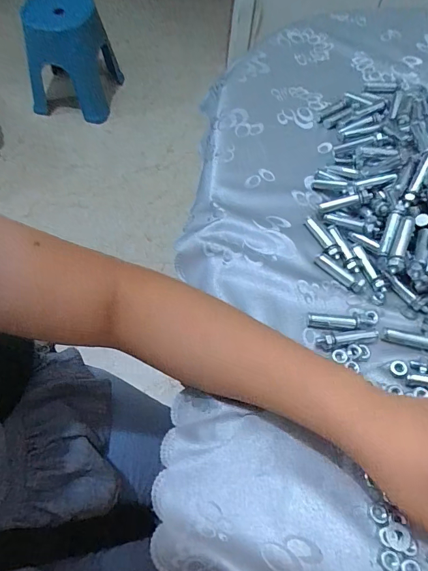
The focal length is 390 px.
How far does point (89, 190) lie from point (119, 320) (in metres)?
1.133

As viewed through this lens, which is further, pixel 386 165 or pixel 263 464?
pixel 386 165

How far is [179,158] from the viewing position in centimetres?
137.5

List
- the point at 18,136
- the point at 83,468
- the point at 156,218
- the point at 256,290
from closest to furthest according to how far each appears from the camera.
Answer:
1. the point at 256,290
2. the point at 83,468
3. the point at 156,218
4. the point at 18,136

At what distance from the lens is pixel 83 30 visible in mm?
1334

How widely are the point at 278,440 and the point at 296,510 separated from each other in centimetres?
4.8

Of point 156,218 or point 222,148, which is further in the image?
point 156,218

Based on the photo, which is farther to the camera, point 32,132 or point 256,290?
point 32,132

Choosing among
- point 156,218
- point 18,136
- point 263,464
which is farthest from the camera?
point 18,136

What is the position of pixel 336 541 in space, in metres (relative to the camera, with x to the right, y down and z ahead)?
(0.086, 0.180, 0.277)

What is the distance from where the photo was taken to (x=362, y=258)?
15.01 inches

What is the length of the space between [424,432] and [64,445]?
1.119 feet

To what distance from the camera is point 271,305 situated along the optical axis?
35.9cm

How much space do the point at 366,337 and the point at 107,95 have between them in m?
1.499

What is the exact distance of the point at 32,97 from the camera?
1.460 m

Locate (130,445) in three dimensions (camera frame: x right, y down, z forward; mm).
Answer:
(-108, 205, 495)

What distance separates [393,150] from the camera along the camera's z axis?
0.409 metres

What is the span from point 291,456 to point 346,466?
42 mm

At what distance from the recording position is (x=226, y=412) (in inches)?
12.17

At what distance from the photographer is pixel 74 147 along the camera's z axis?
1426 millimetres

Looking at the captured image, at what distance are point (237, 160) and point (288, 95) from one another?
13.9 cm

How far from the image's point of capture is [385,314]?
359mm

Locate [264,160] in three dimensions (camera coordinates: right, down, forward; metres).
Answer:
(0.058, -0.144, 0.447)
